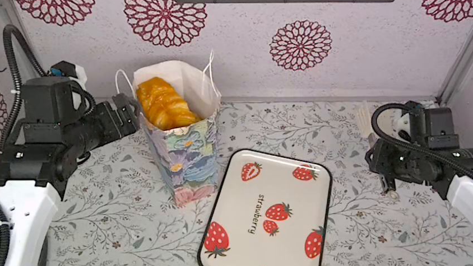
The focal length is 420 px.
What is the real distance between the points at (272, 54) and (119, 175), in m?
0.54
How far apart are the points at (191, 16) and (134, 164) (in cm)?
41.4
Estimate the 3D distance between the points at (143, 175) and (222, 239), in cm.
27.6
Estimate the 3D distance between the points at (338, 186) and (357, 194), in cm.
4.9
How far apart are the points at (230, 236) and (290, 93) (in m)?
0.50
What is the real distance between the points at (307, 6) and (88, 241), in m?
0.78
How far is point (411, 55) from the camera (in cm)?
117.5
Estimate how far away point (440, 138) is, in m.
0.65
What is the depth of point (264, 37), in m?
1.13
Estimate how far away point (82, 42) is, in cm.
112.8
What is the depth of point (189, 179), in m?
0.95
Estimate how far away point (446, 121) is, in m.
0.65
